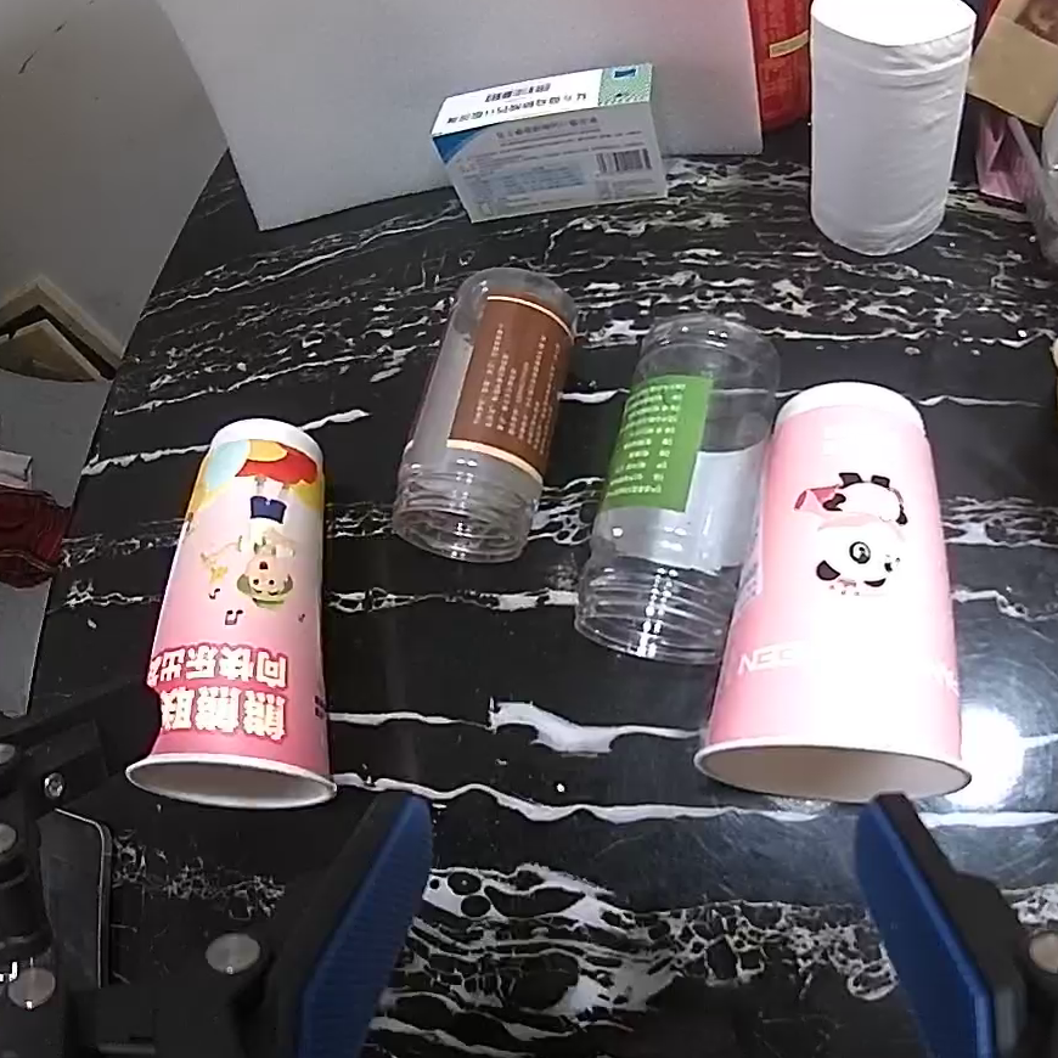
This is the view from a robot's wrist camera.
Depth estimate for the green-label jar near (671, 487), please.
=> 25.4 cm
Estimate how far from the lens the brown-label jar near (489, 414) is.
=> 28.1 cm
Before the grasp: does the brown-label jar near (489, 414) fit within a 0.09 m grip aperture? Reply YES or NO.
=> YES
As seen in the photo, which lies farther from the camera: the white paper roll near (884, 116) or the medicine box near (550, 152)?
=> The medicine box
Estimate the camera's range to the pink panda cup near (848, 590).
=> 21.4 cm
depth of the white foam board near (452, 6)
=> 29.9 cm
